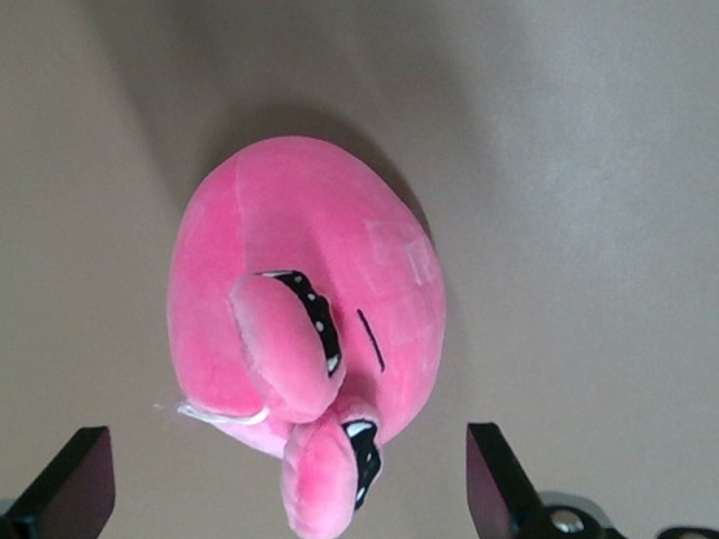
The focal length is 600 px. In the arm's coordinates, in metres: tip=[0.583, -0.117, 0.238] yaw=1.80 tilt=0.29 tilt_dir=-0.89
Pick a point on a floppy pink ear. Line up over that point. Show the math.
Floppy pink ear: at (286, 326)
Going straight down, the gripper lands at: (377, 274)
Error right in the image ~ -0.020 m
Error up in the image ~ 0.005 m (as if seen from straight overhead; perspective puts the point's pixel below the landing spot)
Image right, in the arm's axes = (cos(yaw), sin(yaw)) = (cos(1.80), sin(1.80)) = (-0.227, 0.974)
Image up, in the arm's axes = (-sin(yaw), cos(yaw)) = (-0.974, -0.227)
Move = error right * image right + error up * image up = -0.020 * (-0.227, 0.974) + 0.005 * (-0.974, -0.227) = (0.000, -0.021) m
Target = tip + move = (0.583, -0.117) + (0.000, -0.021) = (0.583, -0.138) m
Length of the move = sqrt(0.000**2 + (-0.021)**2) = 0.021 m
Lined up before moving (within 0.02 m)? 0.021 >= 0.02, so no
